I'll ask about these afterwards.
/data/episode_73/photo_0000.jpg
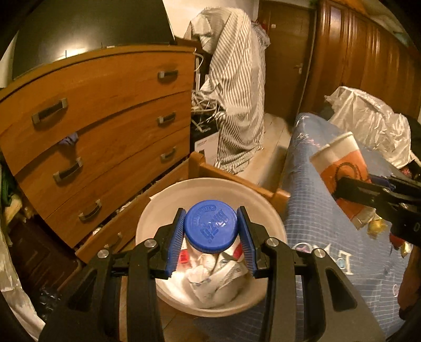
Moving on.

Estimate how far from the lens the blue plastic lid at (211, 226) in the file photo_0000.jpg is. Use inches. 3.8 inches from the camera.
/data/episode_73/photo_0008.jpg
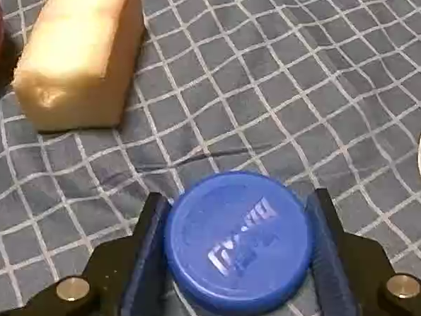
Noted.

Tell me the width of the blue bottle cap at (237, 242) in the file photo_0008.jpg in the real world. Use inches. Approximately 1.4 inches.
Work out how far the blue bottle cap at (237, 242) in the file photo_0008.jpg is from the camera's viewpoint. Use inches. Depth: 3.9 inches.
